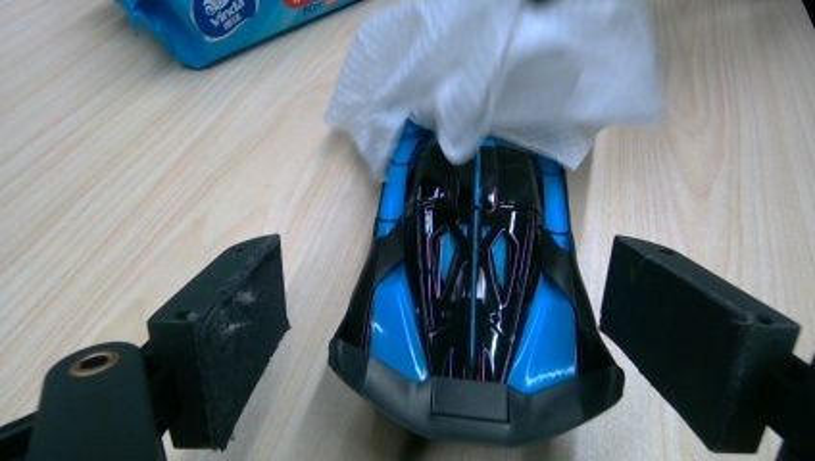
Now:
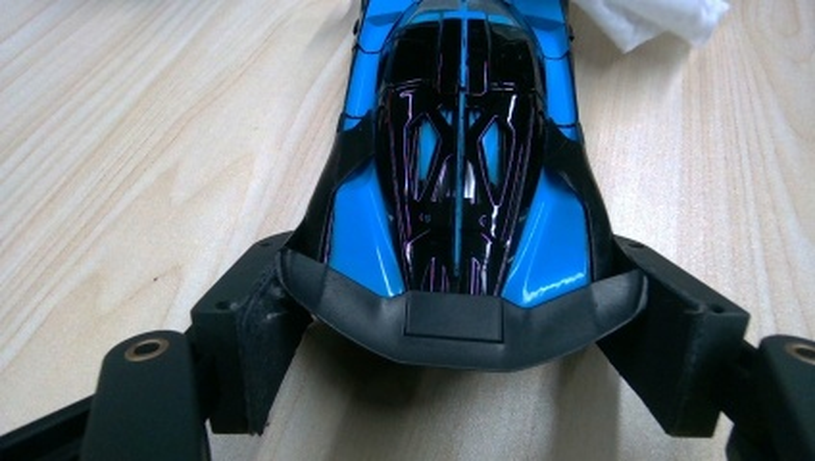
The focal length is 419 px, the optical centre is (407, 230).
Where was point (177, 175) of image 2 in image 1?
[206, 223]
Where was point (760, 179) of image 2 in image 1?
[661, 224]
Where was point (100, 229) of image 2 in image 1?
[144, 265]
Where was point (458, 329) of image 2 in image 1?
moved
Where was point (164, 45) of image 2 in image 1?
[196, 120]
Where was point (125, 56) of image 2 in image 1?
[165, 129]
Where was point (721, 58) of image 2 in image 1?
[636, 131]
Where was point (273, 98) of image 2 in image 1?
[284, 163]
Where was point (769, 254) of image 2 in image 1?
hidden
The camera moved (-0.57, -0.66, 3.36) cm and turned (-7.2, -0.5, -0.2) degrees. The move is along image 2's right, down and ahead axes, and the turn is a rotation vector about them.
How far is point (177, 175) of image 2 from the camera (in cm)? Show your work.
Same point in image 1: (206, 223)
Lens distortion: small
Without the rotation = (206, 223) rotated by (7.2, 0.5, 0.2) degrees = (209, 169)
Parallax in x = 209 - 177 = 32 px
Pixels from centre = 209 - 407 = -198 px
Depth = (focal length · move right - pixels from centre · move ahead) / parallax = (419 · (-0.57) - (-198) · 3.36) / 32 = (-238.83 - (-665.28)) / 32 = 426.45 / 32 = 13.3 cm
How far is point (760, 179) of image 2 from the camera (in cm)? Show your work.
Same point in image 1: (661, 224)
Lens distortion: small
Without the rotation = (661, 224) rotated by (7.2, 0.5, 0.2) degrees = (669, 172)
Parallax in x = 669 - 760 = -91 px
Pixels from centre = 669 - 407 = 262 px
Depth = (focal length · move right - pixels from centre · move ahead) / parallax = (419 · (-0.57) - 262 · 3.36) / (-91) = (-238.83 - 880.32) / (-91) = -1119.15 / (-91) = 12.3 cm
